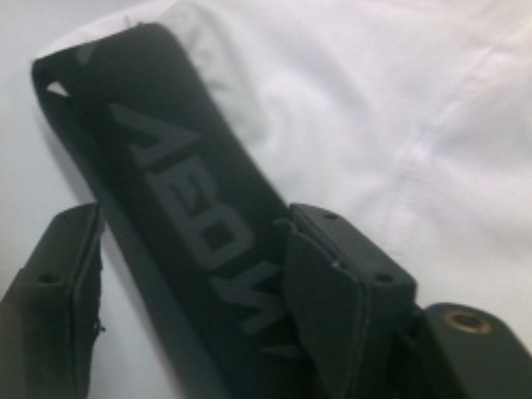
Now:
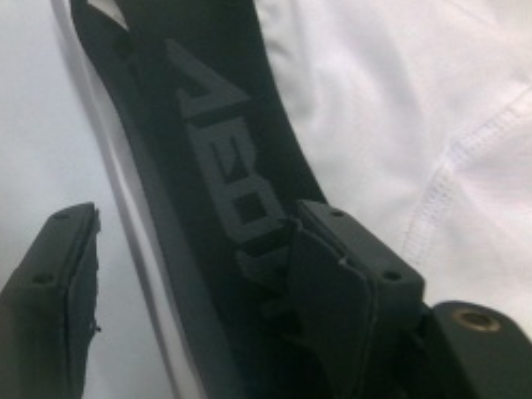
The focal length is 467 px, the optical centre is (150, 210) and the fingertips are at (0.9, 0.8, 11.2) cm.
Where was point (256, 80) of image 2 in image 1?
[203, 119]
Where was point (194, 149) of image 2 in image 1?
[155, 193]
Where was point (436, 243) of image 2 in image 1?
[417, 229]
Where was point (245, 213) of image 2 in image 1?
[214, 241]
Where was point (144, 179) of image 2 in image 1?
[115, 230]
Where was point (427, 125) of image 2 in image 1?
[382, 117]
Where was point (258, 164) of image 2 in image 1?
[219, 193]
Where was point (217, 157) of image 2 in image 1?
[179, 196]
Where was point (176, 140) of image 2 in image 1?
[138, 188]
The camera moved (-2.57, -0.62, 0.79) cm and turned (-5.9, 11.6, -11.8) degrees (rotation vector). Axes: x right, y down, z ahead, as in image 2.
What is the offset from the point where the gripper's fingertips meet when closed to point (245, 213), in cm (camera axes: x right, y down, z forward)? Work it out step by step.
Match in image 1: (214, 241)
Lens distortion: small
With the camera's turn undone = (214, 241) rotated by (5.9, -11.6, 11.8) degrees = (117, 196)
Disparity in x = 117 - 245 = -128 px
Pixels from centre = 117 - 150 = -33 px
Depth = (focal length * move right - pixels from centre * move ahead) / disparity = (467 * (-2.57) - (-33) * 0.79) / (-128) = (-1200.19 - (-26.07)) / (-128) = -1174.12 / (-128) = 9.2 cm
Right of the camera = (x - centre x) * depth / focal length = (245 - 150) * 9.2 / 467 = 1.9 cm
Down from the camera = (y - centre y) * depth / focal length = (213 - 210) * 9.2 / 467 = 0.1 cm
Offset = (right, down, depth) - fingertips = (1.9, 0.1, 9.2) - (0.9, 0.8, 11.2) = (1.0, -0.7, -2.0) cm
Between the fingers? maybe
